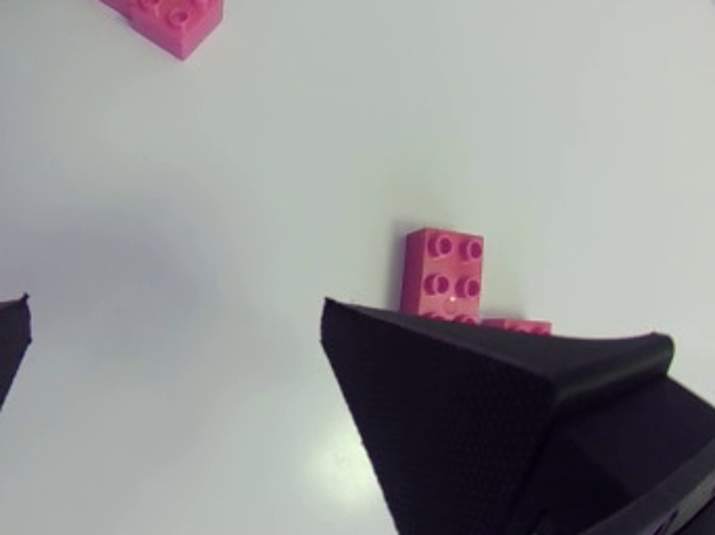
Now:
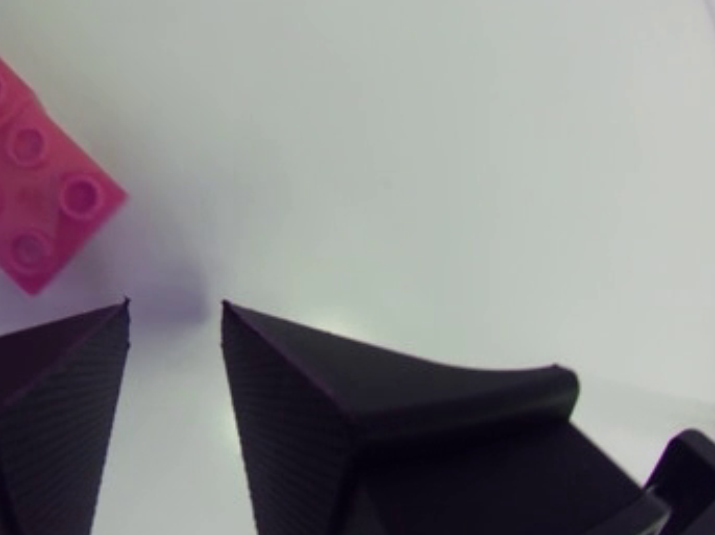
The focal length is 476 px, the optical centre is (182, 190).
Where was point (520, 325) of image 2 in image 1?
[500, 133]
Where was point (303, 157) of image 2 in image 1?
[325, 20]
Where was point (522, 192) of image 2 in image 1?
[479, 50]
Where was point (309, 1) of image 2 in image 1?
out of view
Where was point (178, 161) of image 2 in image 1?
[259, 20]
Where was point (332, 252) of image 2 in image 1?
[349, 65]
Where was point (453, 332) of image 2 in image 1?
[443, 123]
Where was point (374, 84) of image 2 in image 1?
out of view
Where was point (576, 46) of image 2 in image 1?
out of view
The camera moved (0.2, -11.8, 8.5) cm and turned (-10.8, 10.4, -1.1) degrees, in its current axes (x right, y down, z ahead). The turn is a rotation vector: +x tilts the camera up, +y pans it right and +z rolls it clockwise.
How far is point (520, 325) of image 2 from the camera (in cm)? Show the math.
Match in image 1: (500, 133)
Lens distortion: too large to triangulate
Depth by eye ≈ 13.9 cm
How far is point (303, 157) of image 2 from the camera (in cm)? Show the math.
Match in image 1: (325, 20)
Lens distortion: too large to triangulate
Depth by eye ≈ 12.9 cm
